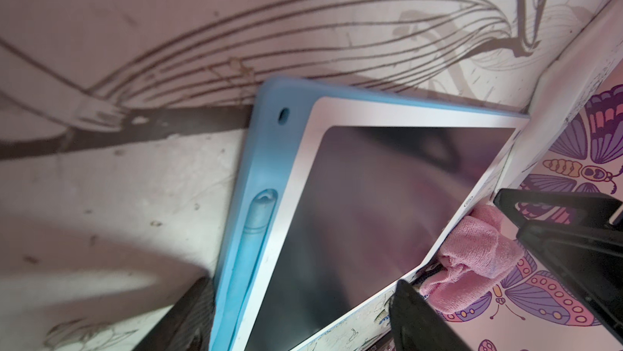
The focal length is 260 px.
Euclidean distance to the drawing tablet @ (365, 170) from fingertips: 5.0 centimeters.
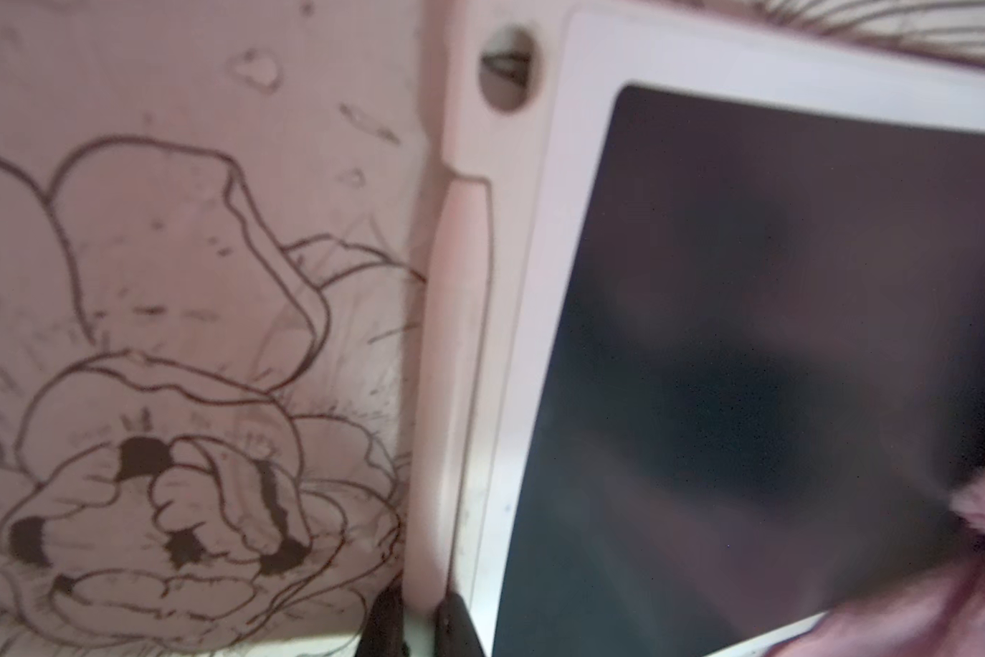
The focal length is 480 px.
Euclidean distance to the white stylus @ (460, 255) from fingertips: 7.0 centimeters.
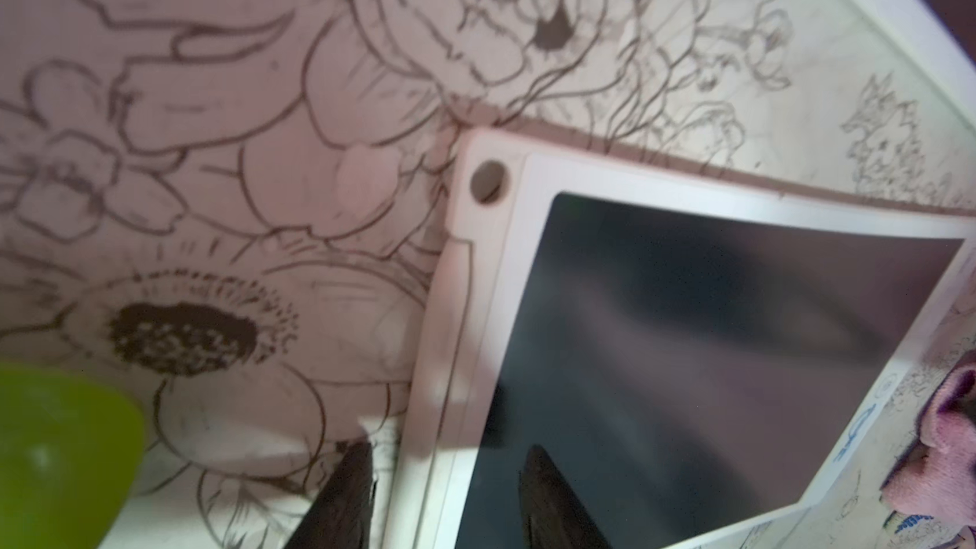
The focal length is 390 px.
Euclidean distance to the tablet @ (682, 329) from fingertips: 7.6 centimeters.
